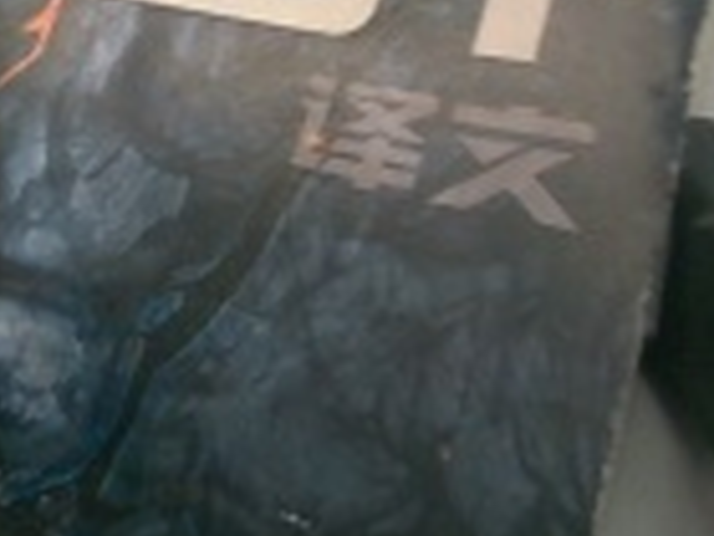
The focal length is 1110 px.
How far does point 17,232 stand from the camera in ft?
0.32

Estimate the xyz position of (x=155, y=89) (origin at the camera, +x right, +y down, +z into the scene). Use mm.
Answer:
(-19, -16, 100)

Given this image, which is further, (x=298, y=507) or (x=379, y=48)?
(x=379, y=48)

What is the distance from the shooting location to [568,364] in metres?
0.09

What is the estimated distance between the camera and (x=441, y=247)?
0.297ft

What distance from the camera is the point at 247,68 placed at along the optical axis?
10.0 centimetres

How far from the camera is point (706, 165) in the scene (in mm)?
89

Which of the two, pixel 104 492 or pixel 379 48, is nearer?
pixel 104 492

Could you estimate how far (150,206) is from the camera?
9.6cm

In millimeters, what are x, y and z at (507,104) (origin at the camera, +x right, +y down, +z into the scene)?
(12, -14, 93)

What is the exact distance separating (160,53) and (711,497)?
2.52 inches

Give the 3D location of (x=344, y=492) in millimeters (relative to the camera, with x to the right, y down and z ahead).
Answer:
(-1, 17, 86)

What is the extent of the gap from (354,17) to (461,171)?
32 millimetres

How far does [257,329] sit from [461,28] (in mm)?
42

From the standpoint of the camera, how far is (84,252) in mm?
95

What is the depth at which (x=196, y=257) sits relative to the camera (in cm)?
9.4

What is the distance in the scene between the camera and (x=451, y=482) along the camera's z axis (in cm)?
8.5

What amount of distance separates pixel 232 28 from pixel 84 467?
43 mm

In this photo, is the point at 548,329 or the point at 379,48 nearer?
the point at 548,329

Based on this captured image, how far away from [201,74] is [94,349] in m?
0.03
